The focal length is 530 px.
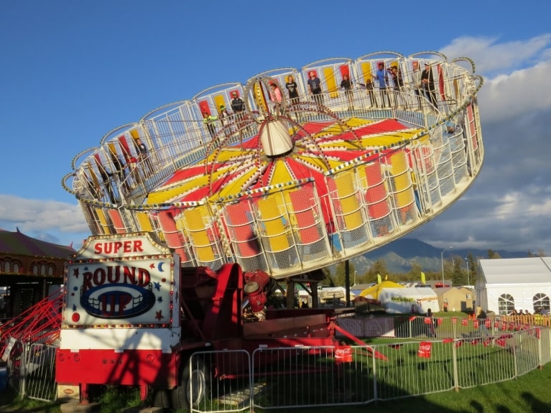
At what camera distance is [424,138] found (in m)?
18.3

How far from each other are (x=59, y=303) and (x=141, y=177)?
12.8m

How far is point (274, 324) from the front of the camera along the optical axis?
1150 cm

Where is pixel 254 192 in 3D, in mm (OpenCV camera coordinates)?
(-702, -467, 18094)

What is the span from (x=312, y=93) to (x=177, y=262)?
20.5 meters

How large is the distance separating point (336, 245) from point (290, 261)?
1731mm

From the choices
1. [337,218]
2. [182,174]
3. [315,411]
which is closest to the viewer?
[315,411]

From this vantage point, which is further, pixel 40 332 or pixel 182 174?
pixel 182 174

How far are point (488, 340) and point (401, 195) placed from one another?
221 inches

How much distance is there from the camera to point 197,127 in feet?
94.6

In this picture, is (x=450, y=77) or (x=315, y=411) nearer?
(x=315, y=411)

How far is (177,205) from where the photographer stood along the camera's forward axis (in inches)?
768

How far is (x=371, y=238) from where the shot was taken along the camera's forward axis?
18.3 m

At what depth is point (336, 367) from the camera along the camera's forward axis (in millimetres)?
10458

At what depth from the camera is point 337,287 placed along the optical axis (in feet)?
221

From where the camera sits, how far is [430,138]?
60.3ft

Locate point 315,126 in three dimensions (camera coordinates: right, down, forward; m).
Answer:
(2.08, -4.12, 27.28)

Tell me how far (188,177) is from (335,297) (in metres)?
35.5

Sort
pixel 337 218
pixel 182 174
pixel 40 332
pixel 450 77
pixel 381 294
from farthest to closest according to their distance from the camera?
pixel 381 294 > pixel 182 174 > pixel 450 77 > pixel 337 218 > pixel 40 332

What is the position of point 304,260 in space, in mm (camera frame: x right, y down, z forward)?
(1030, 1917, 18864)

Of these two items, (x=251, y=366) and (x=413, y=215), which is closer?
(x=251, y=366)

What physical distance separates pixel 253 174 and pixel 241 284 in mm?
13639

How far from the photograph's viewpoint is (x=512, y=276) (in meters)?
30.1
